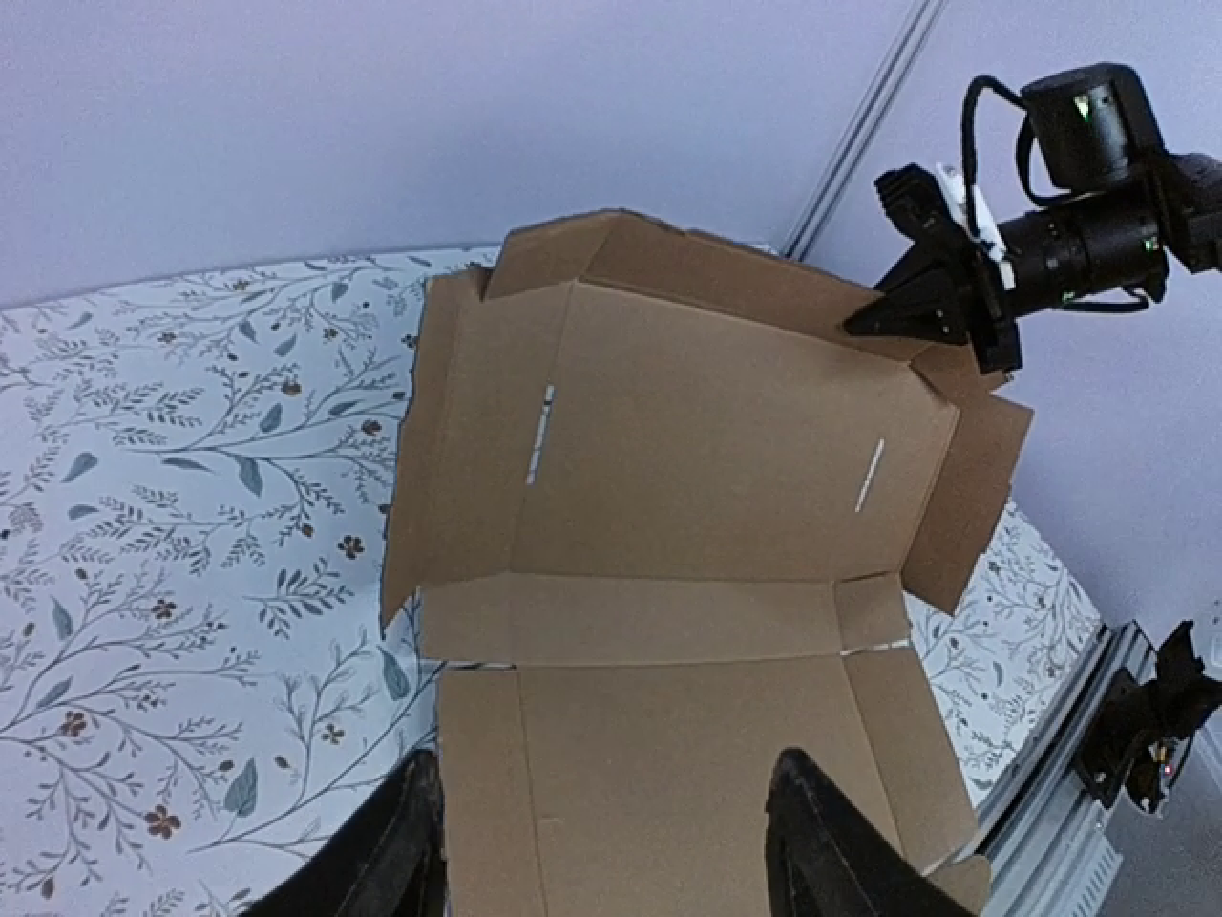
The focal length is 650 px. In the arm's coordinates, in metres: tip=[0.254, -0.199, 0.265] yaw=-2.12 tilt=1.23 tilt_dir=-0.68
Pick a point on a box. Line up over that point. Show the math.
Box: at (676, 491)
Going straight down, the gripper lands at: (434, 894)
Offset right in the picture: about 0.113 m
Offset up in the picture: about 0.241 m
Picture right, in the arm's axes = (cos(yaw), sin(yaw)) = (cos(-2.12), sin(-2.12)) = (-0.522, -0.853)
Picture up, in the arm's axes = (-sin(yaw), cos(yaw)) = (0.853, -0.522)
Move = offset right * picture right + offset up * picture up = 0.113 * (-0.522, -0.853) + 0.241 * (0.853, -0.522) = (0.147, -0.222) m
Goal = tip + move = (0.254, -0.199) + (0.147, -0.222) = (0.401, -0.421) m
Distance to move = sqrt(0.147^2 + (-0.222)^2) = 0.266 m
Lined up to begin with (within 0.02 m)? 0.266 >= 0.02, so no
